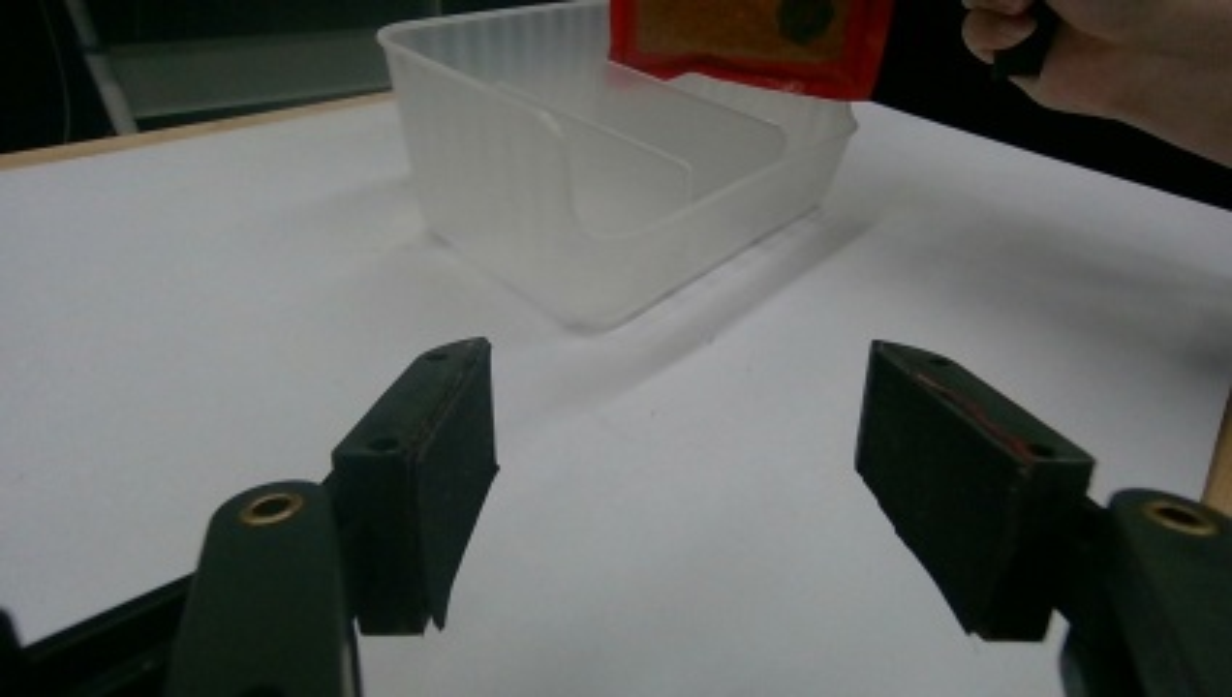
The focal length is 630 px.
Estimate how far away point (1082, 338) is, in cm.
30.9
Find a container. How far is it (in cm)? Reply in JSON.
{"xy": [600, 175], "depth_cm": 29.0}
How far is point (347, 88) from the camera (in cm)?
170.1
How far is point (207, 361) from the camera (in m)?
0.24
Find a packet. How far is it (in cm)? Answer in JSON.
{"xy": [687, 42], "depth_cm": 35.1}
